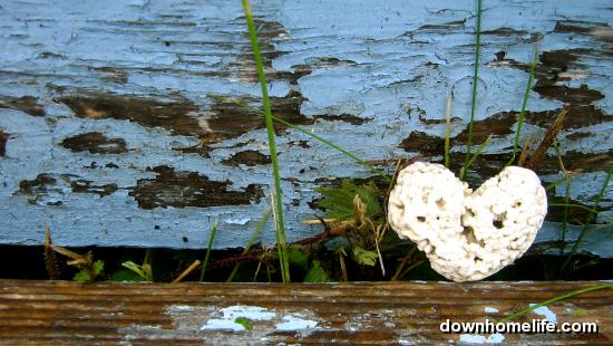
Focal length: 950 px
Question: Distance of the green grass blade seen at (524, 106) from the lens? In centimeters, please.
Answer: 30.0 centimeters

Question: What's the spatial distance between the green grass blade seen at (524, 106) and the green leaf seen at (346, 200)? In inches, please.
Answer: 2.6 inches

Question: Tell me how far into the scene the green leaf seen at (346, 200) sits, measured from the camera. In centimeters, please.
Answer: 32.2 centimeters

